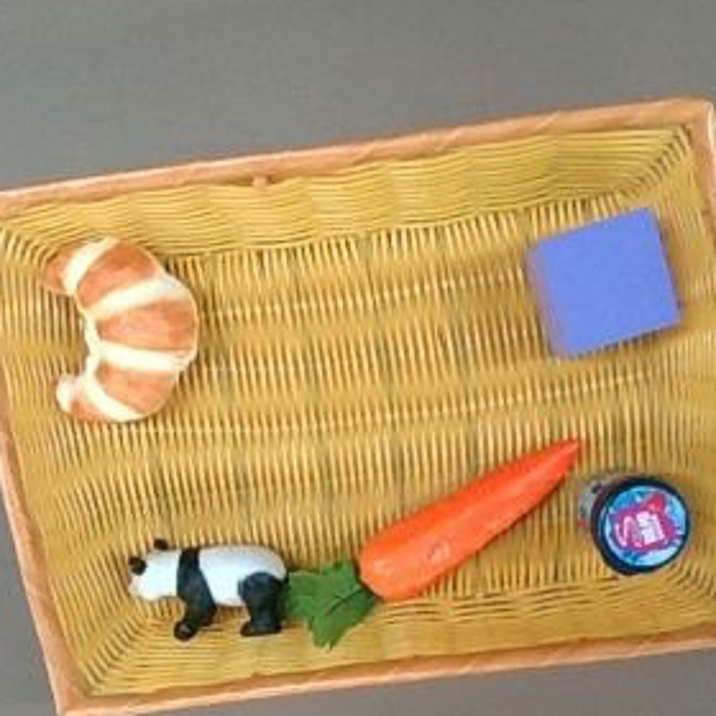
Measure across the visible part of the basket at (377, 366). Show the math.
Actual size ~ 28.0 cm
Opposite edges: (331, 146), (403, 678)
Apparent size = sqrt((403 - 331)**2 + (678 - 146)**2) = 537 px
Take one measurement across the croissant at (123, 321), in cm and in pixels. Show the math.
Actual size ~ 9.6 cm
Opposite edges: (114, 239), (134, 420)
Apparent size = sqrt((134 - 114)**2 + (420 - 239)**2) = 182 px
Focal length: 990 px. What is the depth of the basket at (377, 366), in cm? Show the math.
Depth = focal length * actual size / apparent size = 990 * 28.0 / 537 = 51.6 cm
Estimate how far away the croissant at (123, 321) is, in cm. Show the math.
Depth = focal length * actual size / apparent size = 990 * 9.6 / 182 = 52.2 cm
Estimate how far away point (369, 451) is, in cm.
57.8
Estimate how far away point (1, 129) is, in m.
0.558
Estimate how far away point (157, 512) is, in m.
0.585
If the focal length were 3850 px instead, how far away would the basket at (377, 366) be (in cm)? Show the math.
Depth = focal length * actual size / apparent size = 3850 * 28.0 / 537 = 200.7 cm
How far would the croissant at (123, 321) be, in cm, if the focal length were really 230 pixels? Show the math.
Depth = focal length * actual size / apparent size = 230 * 9.6 / 182 = 12.1 cm
